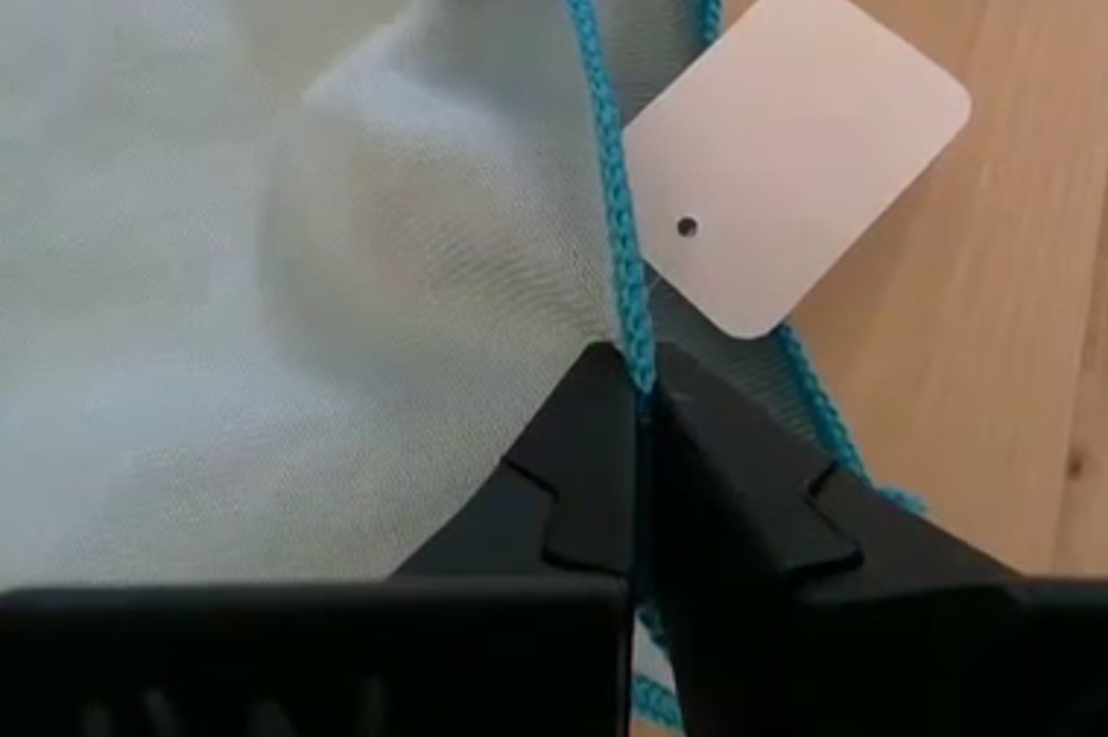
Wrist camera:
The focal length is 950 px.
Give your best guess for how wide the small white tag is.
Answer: About 3.7 centimeters
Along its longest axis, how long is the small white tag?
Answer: About 5.3 centimeters
